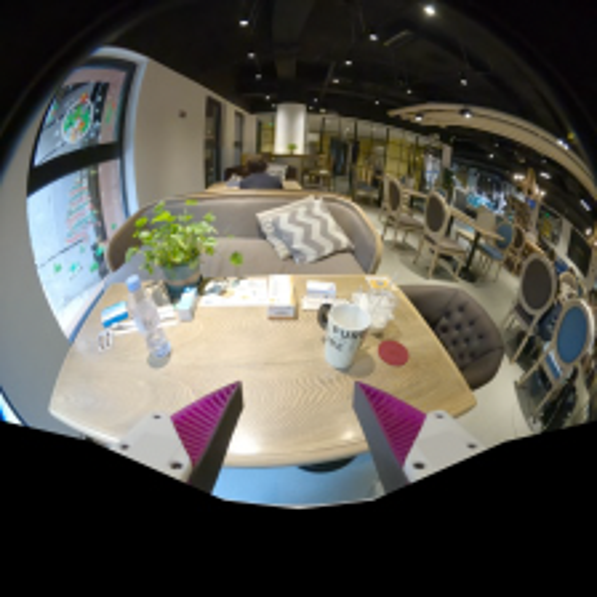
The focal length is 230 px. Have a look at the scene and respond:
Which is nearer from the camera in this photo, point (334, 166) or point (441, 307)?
point (441, 307)

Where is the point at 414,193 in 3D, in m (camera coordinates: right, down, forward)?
(1.968, -1.789, 3.365)

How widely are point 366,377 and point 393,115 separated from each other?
675.5 cm

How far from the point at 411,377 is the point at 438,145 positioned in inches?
298.89

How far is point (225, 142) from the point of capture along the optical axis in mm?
3714

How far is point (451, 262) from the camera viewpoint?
297.8cm

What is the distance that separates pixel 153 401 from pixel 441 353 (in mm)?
750

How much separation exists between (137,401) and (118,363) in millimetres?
143

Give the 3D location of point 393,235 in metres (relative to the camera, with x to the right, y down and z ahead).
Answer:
(1.586, -1.045, 3.655)

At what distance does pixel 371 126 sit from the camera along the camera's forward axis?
4.911m

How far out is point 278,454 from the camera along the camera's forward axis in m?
0.348

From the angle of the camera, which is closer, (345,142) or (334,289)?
(334,289)

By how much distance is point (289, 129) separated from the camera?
13.435 feet

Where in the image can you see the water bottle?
(153, 326)

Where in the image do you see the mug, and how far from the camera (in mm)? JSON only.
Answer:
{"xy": [345, 331], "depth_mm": 450}

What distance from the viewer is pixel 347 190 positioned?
5.823 m

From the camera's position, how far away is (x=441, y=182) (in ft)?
16.474

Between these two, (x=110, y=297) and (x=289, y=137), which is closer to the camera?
(x=110, y=297)

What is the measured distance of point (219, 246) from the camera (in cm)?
150.2
